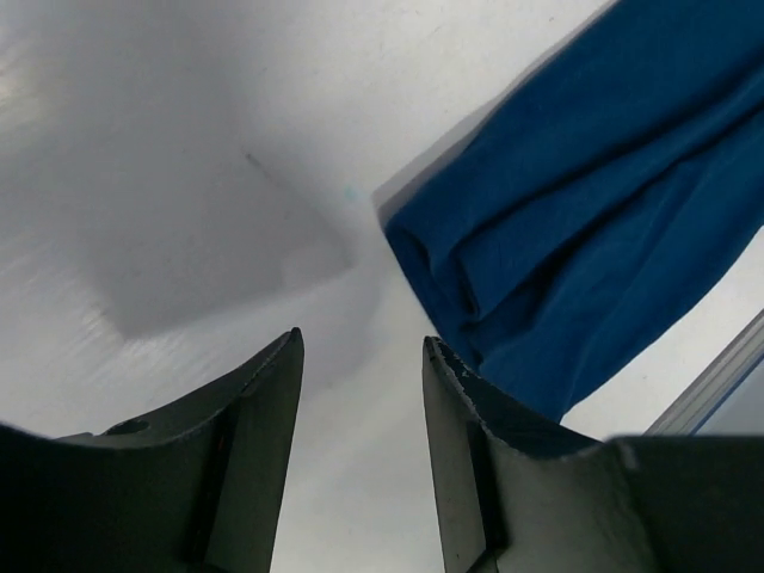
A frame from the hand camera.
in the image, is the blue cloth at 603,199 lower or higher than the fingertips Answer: In the image, the blue cloth at 603,199 appears higher than the fingertips.
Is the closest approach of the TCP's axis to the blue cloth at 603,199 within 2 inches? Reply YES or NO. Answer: NO.
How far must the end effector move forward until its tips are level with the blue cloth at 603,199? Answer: That'd be 9.7 centimetres.
